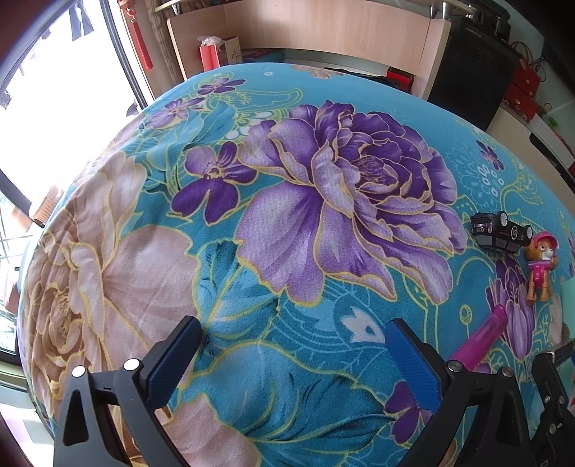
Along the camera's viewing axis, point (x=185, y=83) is 25.2 centimeters out.
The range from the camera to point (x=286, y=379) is 10.0 centimeters.
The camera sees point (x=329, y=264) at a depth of 12.7 centimeters.
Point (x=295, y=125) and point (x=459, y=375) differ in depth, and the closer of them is point (x=459, y=375).
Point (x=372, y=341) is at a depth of 10.7 centimeters.
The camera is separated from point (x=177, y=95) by 22.9 centimeters.
